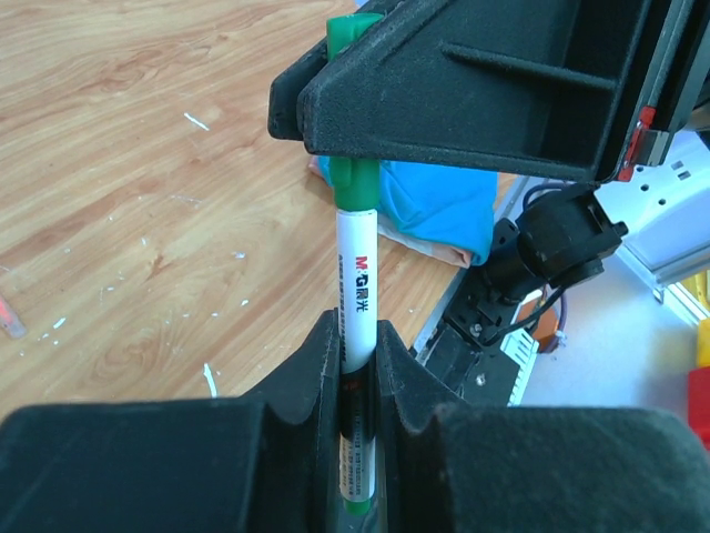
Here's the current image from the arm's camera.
Quick one: depth of the surface at [223, 252], in centimeters?
Answer:
roughly 36.3 cm
What's the depth to the surface at [310, 434], in centimeters?
Answer:
roughly 6.5 cm
Report the depth value at the surface at [444, 345]. Answer in centimeters.
Answer:
roughly 43.1 cm
